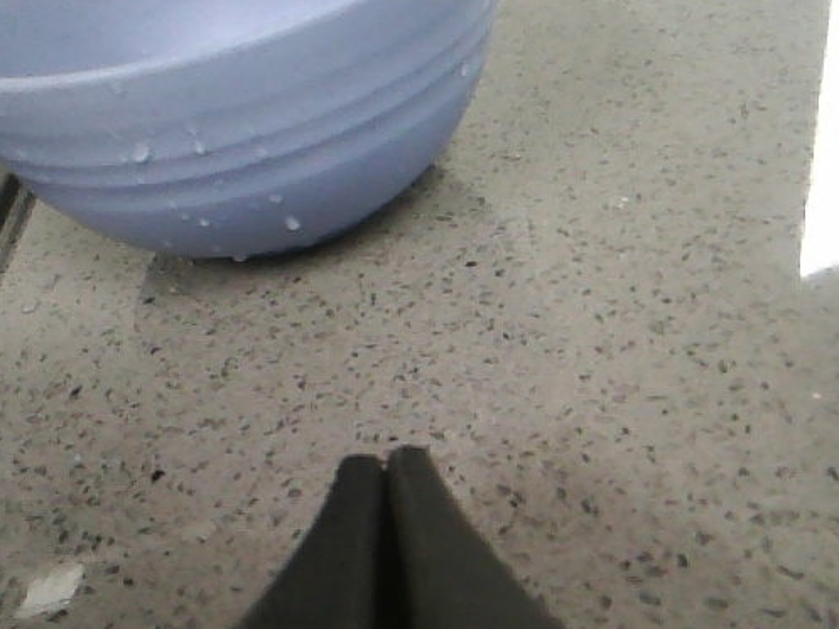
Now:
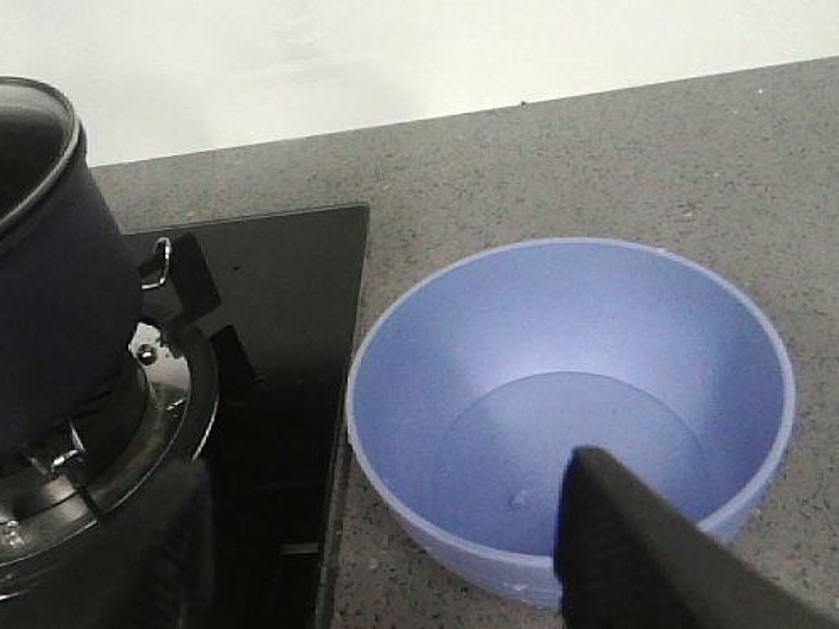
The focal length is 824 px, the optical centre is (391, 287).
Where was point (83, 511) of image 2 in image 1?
out of view
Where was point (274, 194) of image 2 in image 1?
out of view
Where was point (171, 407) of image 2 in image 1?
out of view
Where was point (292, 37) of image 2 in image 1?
out of view
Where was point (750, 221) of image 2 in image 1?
out of view
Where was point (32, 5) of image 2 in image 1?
out of view
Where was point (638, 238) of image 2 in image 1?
out of view
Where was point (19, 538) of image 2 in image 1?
out of view
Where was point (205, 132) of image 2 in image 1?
out of view
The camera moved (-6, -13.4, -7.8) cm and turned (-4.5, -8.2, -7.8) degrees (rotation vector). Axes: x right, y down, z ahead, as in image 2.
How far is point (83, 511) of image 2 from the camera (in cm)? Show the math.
Same point in image 1: out of view, so can't triangulate
Depth ≈ 35.6 cm
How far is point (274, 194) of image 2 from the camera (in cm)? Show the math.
Same point in image 1: out of view, so can't triangulate
Depth ≈ 54.8 cm
